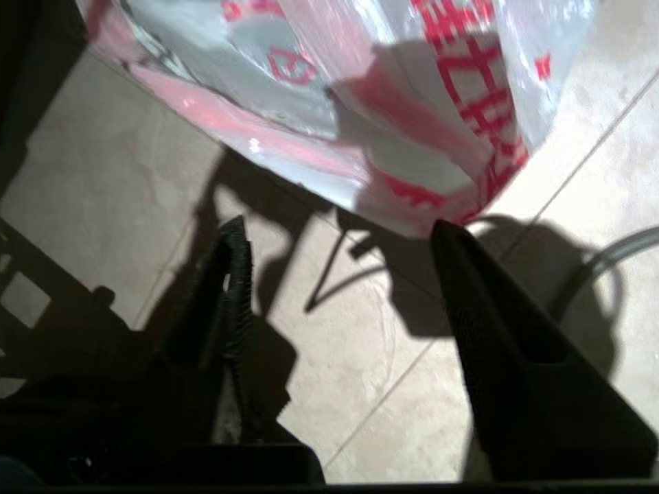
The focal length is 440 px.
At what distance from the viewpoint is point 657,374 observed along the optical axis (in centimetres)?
43.0

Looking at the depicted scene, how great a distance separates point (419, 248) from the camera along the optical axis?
0.465m

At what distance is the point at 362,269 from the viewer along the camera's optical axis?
48.3 centimetres

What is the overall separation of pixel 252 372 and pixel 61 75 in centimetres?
43.8

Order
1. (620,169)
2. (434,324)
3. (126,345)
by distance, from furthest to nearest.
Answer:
(126,345)
(434,324)
(620,169)

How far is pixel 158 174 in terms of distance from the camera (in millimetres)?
517

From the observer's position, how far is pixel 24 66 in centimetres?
55.0

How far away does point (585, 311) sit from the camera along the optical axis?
1.428 feet

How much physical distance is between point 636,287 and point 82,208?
0.618 meters

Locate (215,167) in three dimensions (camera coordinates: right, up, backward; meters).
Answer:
(-0.131, 0.090, -0.500)

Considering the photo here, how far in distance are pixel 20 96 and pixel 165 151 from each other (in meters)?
0.232

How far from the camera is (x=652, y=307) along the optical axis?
0.420 meters

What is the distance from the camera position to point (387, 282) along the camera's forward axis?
0.478m

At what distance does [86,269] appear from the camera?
1.875ft

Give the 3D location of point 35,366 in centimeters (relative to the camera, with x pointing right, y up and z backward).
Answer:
(-43.1, -17.6, -62.5)

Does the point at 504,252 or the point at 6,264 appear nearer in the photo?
the point at 504,252

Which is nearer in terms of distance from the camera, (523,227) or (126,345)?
(523,227)

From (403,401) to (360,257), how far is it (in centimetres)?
17.0

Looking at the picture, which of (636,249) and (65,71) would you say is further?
(65,71)

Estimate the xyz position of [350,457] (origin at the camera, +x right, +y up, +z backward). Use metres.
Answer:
(0.024, -0.252, -0.528)

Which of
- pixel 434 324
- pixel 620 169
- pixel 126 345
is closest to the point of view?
pixel 620 169

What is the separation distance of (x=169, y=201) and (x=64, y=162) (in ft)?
0.520

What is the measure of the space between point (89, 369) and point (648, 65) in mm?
721
